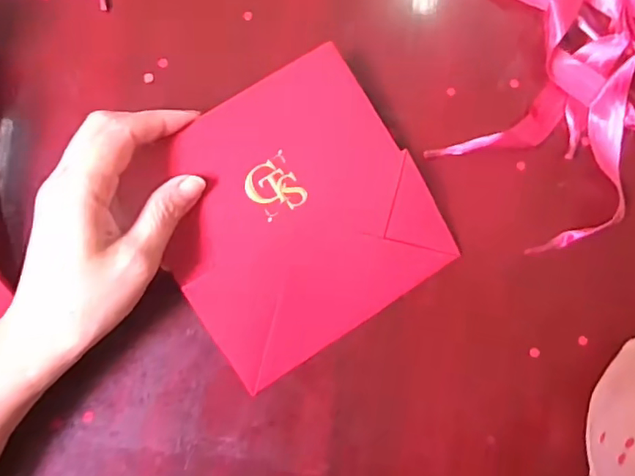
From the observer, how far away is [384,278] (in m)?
0.317

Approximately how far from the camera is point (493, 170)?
0.339 metres

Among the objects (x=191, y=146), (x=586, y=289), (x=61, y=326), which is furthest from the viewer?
(x=586, y=289)

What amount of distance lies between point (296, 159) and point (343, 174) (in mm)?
27

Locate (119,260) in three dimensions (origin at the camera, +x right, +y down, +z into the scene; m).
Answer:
(-0.092, 0.010, 0.267)

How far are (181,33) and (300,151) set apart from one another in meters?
0.106

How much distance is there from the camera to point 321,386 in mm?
312

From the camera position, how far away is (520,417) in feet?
1.061

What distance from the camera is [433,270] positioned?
1.065 ft

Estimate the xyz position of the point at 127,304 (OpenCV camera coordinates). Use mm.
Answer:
(-90, 32, 273)

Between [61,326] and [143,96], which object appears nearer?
[61,326]

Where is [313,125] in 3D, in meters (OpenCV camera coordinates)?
(-0.002, -0.061, 0.309)

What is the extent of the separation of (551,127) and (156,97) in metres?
0.234

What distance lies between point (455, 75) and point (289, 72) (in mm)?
107

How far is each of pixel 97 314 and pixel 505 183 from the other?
23.6 centimetres

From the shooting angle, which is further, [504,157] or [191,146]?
[504,157]

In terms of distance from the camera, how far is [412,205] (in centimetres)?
31.5

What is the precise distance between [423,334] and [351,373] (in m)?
0.047

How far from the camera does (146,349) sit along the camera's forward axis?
310 millimetres

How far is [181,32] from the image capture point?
1.108ft

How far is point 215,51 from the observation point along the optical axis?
0.338 m

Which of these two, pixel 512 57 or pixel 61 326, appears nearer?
pixel 61 326

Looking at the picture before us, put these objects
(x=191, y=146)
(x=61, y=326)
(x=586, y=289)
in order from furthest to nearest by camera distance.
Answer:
(x=586, y=289), (x=191, y=146), (x=61, y=326)
